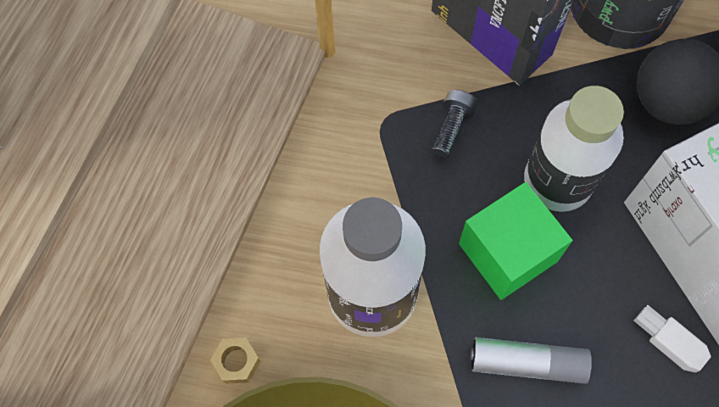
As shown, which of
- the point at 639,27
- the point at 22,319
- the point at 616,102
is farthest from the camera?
the point at 639,27

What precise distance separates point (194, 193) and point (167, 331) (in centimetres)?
9.3

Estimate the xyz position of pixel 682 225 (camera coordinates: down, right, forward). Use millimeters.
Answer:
(13, 193, 515)

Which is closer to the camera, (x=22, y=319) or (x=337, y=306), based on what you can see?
(x=337, y=306)

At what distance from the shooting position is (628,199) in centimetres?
56.7

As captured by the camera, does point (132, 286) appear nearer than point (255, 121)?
Yes

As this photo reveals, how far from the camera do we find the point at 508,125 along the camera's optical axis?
1.959 feet

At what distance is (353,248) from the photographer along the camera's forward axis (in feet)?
1.41

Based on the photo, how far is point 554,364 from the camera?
51.9 cm

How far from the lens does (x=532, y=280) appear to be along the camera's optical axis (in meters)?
0.56

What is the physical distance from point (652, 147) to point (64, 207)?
415 mm

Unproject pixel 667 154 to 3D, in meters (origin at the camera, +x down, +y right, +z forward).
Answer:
(-0.028, 0.177, 0.494)

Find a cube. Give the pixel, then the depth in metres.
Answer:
(514, 240), 0.520 metres

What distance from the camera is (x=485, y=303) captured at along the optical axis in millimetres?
554

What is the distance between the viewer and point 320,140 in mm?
596

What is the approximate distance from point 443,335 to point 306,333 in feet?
0.28

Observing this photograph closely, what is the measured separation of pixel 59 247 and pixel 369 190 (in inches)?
8.13

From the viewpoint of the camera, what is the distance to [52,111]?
1.066 feet
